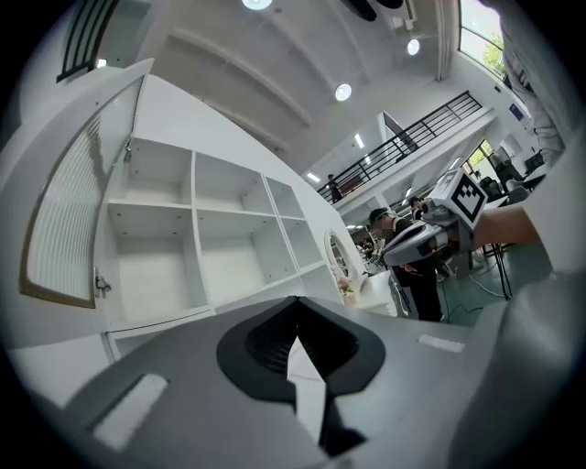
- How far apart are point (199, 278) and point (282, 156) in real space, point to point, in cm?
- The distance is about 540.6 centimeters.
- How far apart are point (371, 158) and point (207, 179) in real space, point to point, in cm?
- The distance is about 480.5 centimeters.
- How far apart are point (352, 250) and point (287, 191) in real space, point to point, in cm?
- The distance is about 175.7 centimeters.
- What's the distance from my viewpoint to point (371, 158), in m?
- Point (371, 158) sits about 3.837 meters away.
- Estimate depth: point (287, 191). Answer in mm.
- Its depth is about 1016 millimeters.
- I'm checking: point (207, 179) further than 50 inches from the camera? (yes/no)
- No.
